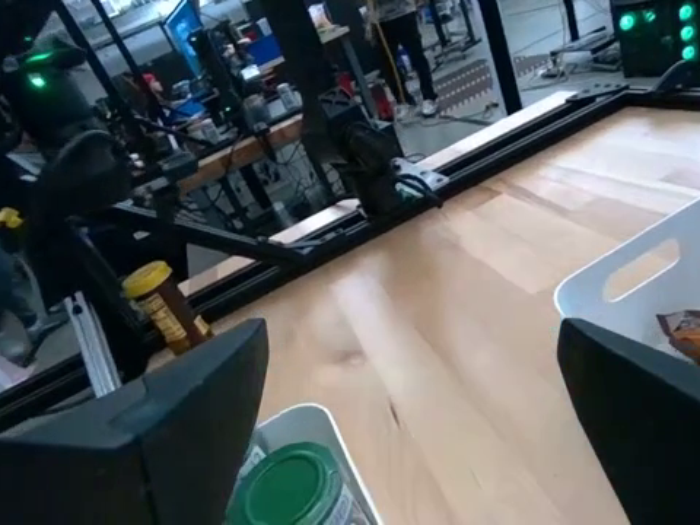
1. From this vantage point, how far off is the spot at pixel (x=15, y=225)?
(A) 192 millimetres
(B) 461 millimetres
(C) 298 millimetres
B
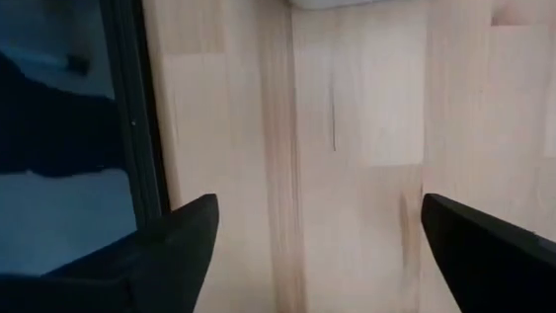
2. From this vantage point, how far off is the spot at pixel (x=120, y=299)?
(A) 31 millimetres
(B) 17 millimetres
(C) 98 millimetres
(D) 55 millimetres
D
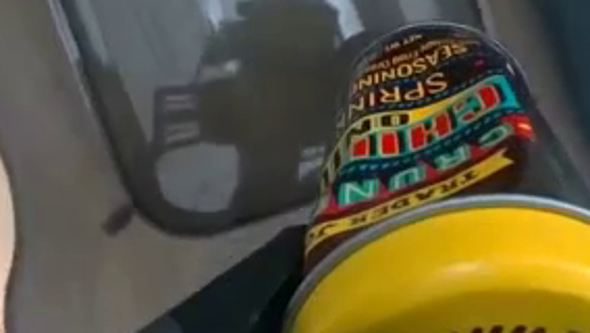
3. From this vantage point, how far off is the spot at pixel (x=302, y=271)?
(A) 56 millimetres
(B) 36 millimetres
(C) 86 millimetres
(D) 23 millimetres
C
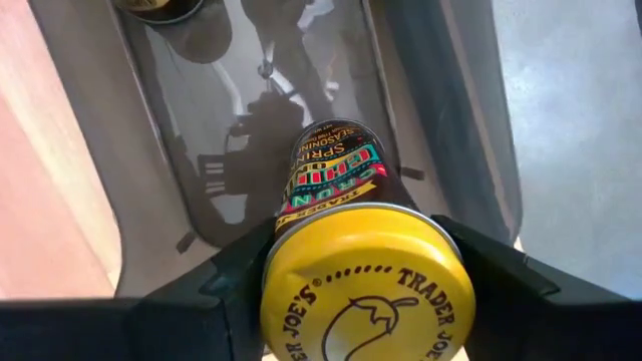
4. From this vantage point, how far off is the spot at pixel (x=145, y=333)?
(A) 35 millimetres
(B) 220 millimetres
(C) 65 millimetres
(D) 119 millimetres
A
